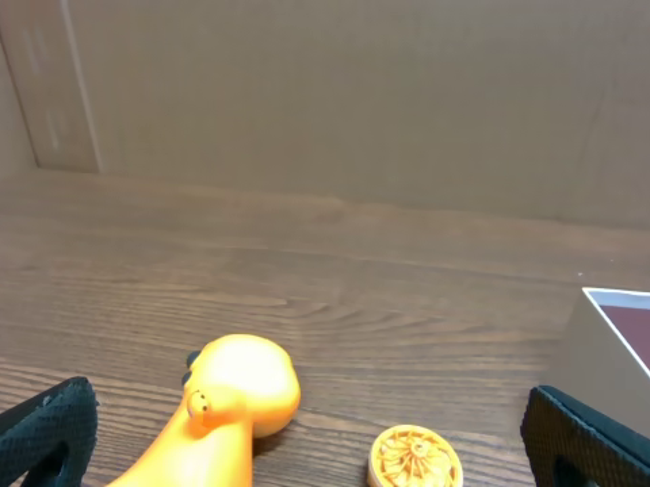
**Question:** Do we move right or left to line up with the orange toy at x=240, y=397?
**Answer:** left

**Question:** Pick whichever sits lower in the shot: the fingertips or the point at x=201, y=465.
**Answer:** the point at x=201, y=465

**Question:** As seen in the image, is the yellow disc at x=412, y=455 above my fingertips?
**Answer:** no

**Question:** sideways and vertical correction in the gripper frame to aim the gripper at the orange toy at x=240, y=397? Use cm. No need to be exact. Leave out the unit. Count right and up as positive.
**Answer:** [-4, -10]

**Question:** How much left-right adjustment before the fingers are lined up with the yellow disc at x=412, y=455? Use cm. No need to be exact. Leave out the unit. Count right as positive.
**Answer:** 6

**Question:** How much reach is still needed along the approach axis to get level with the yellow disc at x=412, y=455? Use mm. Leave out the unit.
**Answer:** 100

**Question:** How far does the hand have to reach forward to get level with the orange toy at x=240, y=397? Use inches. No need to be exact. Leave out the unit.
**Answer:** 4

